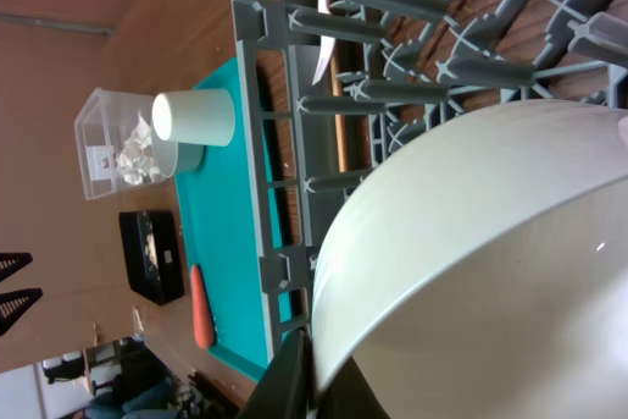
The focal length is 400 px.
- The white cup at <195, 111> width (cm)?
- 6.5 centimetres
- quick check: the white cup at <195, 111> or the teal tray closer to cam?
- the white cup
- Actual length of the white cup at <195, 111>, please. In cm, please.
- 10.0 centimetres
